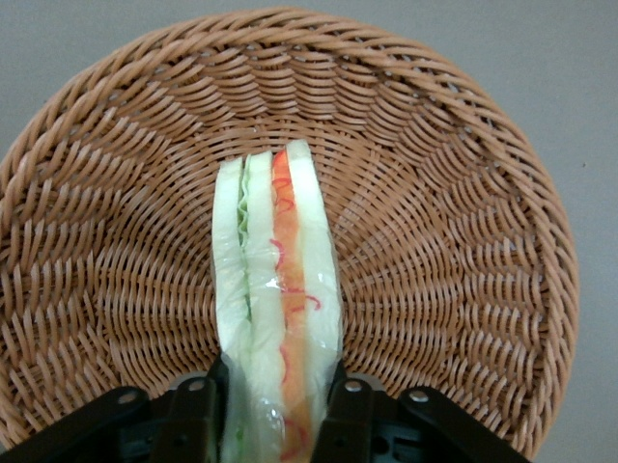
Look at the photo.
the wrapped sandwich at (279, 281)–the point at (441, 367) distance ... 14.4cm.
the point at (368, 195)–the point at (579, 176) distance ... 13.7cm.
the point at (586, 17)–the point at (150, 438) distance ... 29.9cm.
the point at (66, 299)–the point at (371, 52) distance ... 20.3cm.
the point at (66, 299) distance from viewpoint ... 20.6cm.
